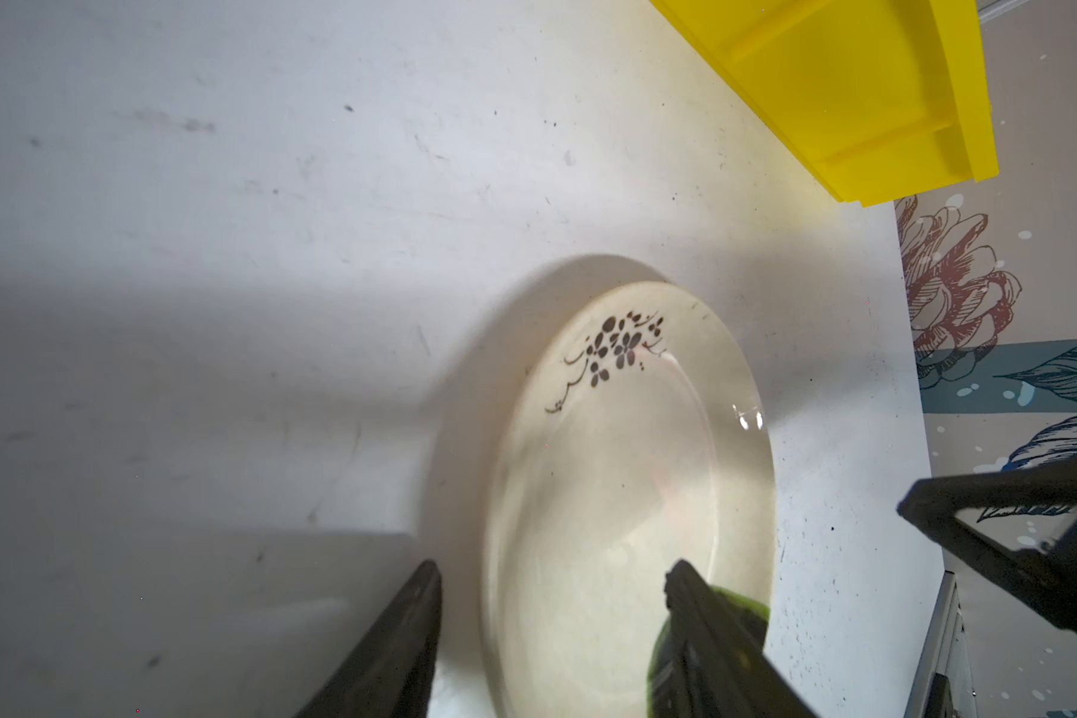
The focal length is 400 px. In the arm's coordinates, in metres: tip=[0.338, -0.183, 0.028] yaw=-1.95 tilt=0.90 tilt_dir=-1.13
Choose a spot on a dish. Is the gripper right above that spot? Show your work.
Dish: at (631, 482)
Where the gripper would land: (517, 563)
Offset right in the image: about 0.051 m
Offset up in the image: about 0.014 m
Image right, in the arm's axes = (cos(yaw), sin(yaw)) = (cos(-1.95), sin(-1.95)) = (-0.370, -0.929)
Image up, in the arm's axes = (-sin(yaw), cos(yaw)) = (0.929, -0.370)
Move = offset right * image right + offset up * image up = 0.051 * (-0.370, -0.929) + 0.014 * (0.929, -0.370) = (-0.006, -0.053) m
New position = tip + move = (0.338, -0.183) + (-0.006, -0.053) = (0.332, -0.236) m
Length of the move = sqrt((-0.006)^2 + (-0.053)^2) = 0.053 m
Lined up (within 0.02 m)? 0.053 >= 0.02, so no
